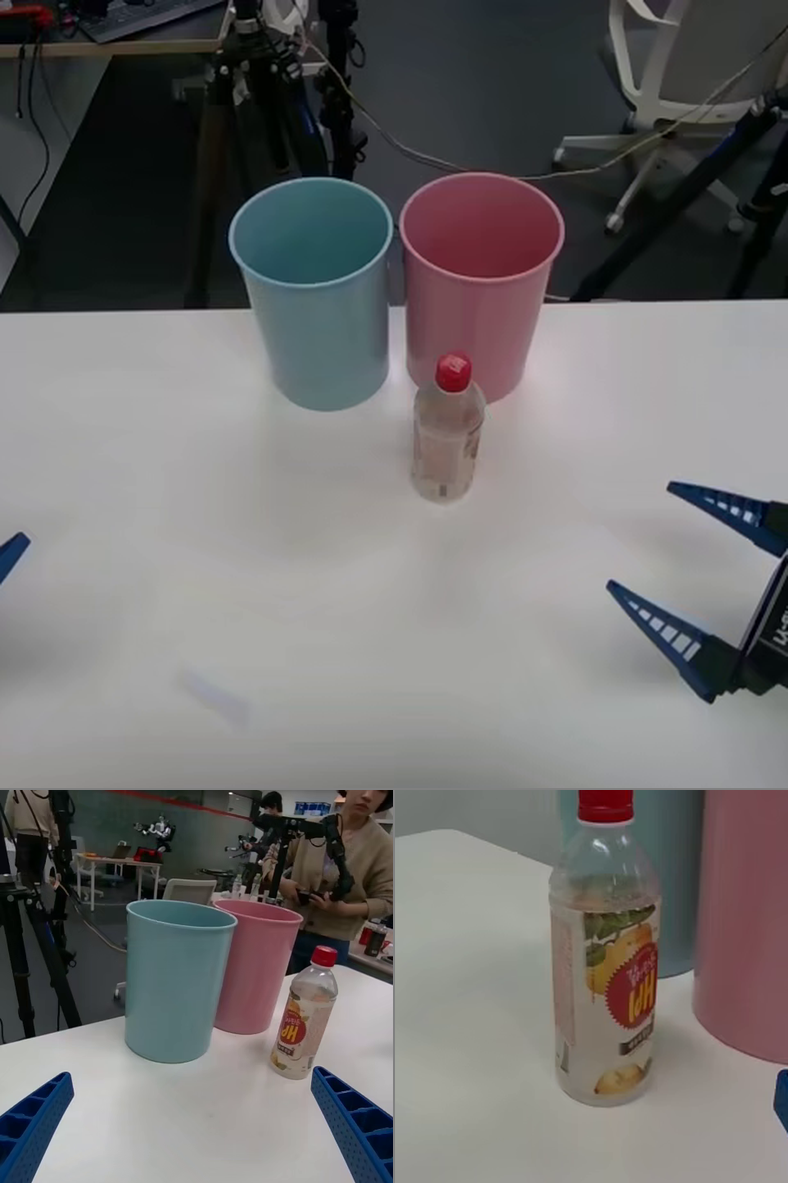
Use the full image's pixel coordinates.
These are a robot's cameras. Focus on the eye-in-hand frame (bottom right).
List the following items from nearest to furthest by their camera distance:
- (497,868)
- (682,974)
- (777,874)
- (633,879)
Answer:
(633,879) < (777,874) < (682,974) < (497,868)

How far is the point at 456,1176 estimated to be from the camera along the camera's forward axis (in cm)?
31.1

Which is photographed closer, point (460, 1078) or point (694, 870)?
point (460, 1078)

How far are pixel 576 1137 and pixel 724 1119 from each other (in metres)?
0.10

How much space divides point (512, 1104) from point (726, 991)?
0.17 metres

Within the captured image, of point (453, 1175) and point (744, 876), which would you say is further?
point (744, 876)

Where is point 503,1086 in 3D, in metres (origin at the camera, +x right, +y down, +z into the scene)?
(-0.062, 0.070, 0.376)

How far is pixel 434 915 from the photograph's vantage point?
641 mm

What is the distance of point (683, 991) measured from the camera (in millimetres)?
487

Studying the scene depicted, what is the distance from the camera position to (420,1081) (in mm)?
382

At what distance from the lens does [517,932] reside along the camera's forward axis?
1.970ft

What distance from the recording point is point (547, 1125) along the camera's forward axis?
34.5 cm

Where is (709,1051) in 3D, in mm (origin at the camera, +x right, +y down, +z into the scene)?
(89, 49, 411)

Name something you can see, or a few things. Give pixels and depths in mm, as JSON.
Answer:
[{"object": "bottle", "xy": [606, 945], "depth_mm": 301}]

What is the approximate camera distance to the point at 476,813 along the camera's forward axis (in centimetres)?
158.3

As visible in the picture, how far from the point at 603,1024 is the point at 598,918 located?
71mm

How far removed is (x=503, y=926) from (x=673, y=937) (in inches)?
8.58

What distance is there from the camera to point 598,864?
0.29 meters
